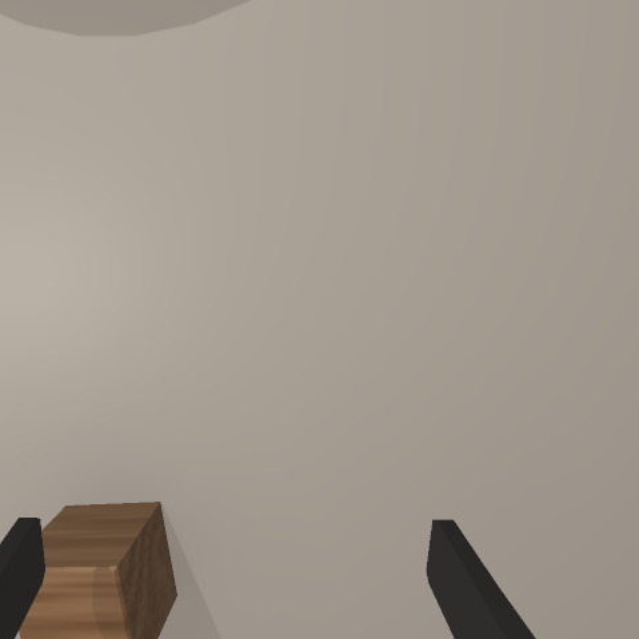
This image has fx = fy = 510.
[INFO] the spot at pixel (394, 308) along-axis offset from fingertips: 3 cm
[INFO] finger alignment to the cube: Left: 3 cm and down: 1 cm
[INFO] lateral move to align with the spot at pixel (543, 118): Right: 6 cm
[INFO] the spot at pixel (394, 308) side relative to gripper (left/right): Right
